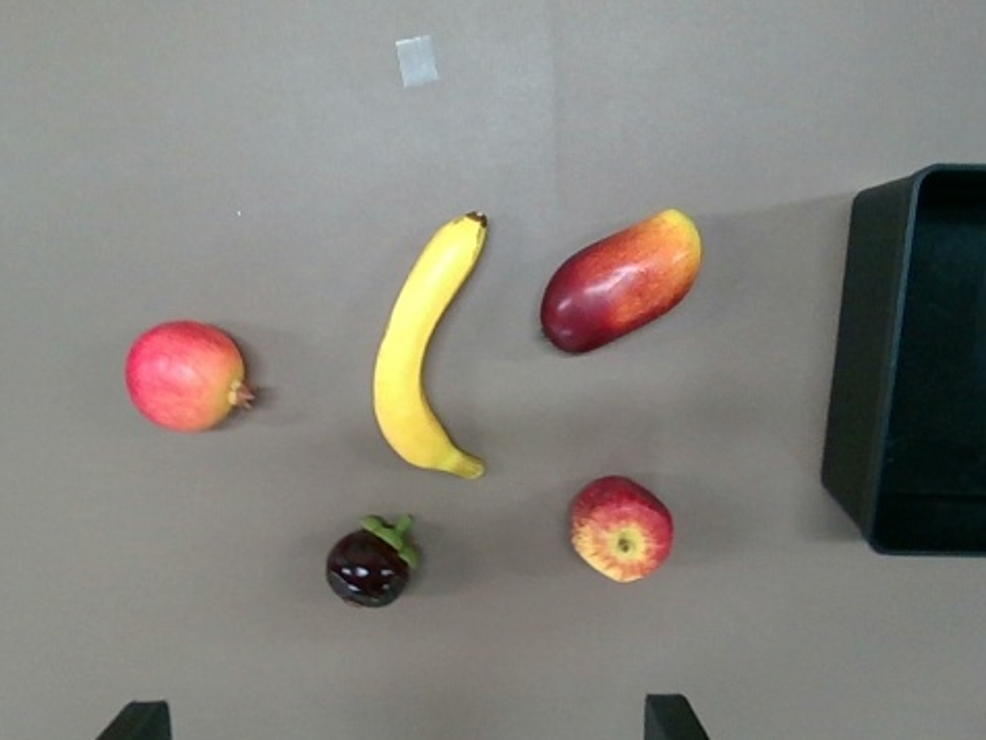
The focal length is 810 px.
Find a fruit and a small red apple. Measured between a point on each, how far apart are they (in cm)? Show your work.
Fruit: pixel (616, 285), depth ≈ 51.7 cm
Small red apple: pixel (620, 537), depth ≈ 55.0 cm
Difference in the image plane ≈ 16.8 cm
Depth difference = 55.0 − 51.7 = 3.3 cm
Distance = √(difference in the image plane² + depth difference²) = √(16.8² + 3.3²) = 17.1 cm
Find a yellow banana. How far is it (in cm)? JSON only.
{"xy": [404, 415], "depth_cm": 56.5}
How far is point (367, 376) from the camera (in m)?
0.59
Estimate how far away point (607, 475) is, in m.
0.61
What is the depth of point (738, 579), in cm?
62.2
